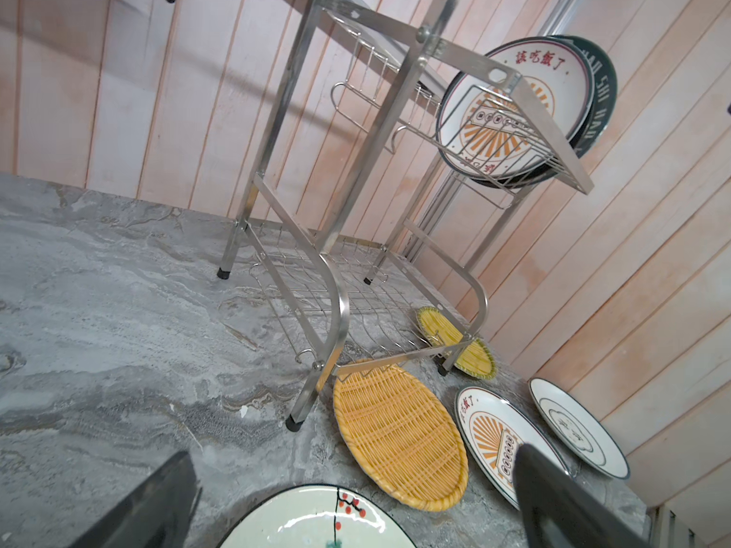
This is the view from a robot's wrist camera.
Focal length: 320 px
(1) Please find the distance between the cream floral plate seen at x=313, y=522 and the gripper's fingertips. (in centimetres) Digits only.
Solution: 20.5
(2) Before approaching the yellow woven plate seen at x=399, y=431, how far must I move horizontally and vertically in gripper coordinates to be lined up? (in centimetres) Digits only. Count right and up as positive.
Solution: [5.8, -23.0]
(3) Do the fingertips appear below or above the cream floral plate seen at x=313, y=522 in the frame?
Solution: above
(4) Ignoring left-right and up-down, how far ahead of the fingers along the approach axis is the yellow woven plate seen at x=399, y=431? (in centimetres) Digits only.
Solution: 20.4
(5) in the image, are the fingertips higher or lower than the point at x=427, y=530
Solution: higher
